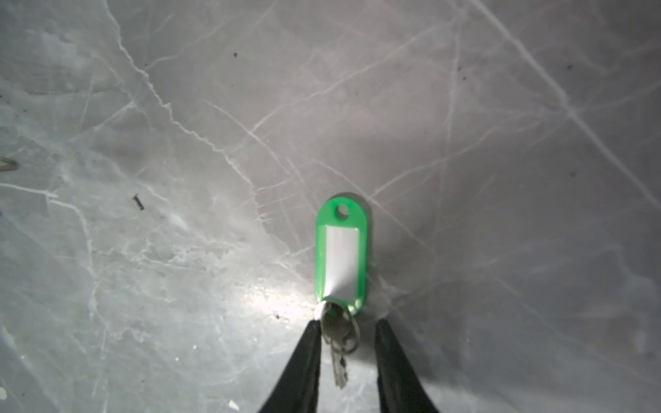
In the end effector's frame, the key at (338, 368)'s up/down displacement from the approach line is 1.9 cm down.
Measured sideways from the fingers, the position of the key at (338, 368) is 0.2 cm to the left.
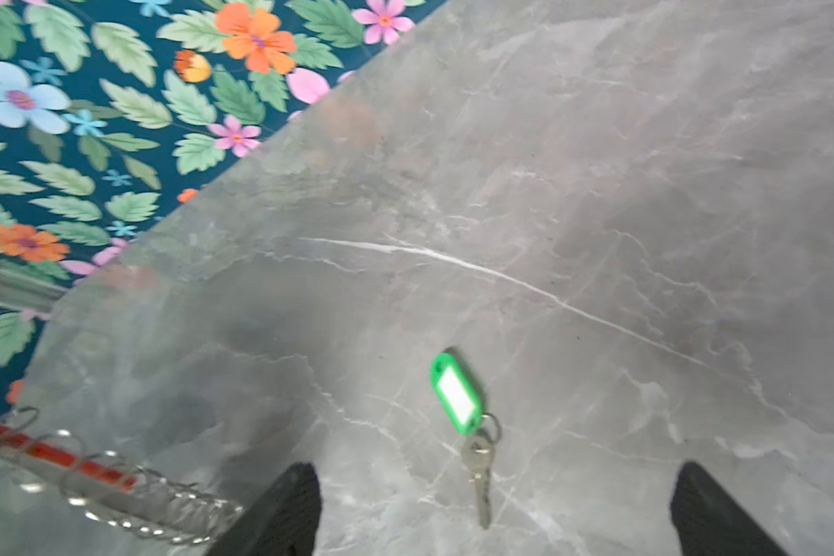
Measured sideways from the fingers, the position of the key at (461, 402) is 1.2 cm to the left.
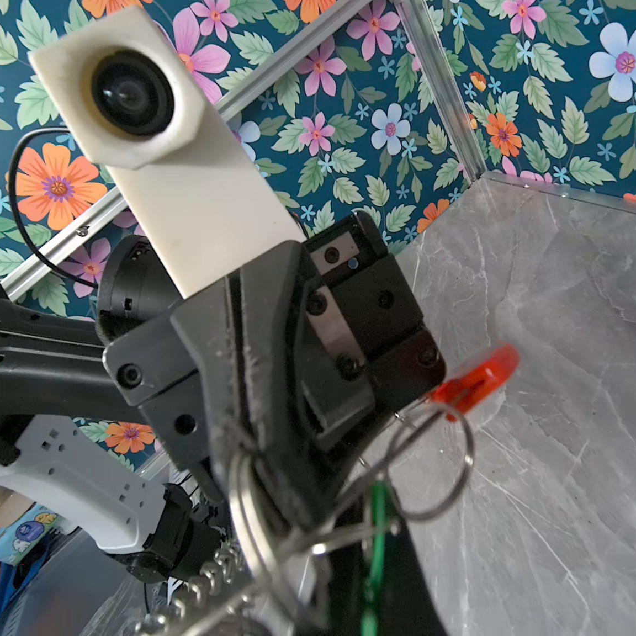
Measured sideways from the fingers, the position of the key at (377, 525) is 0.3 cm to the right.
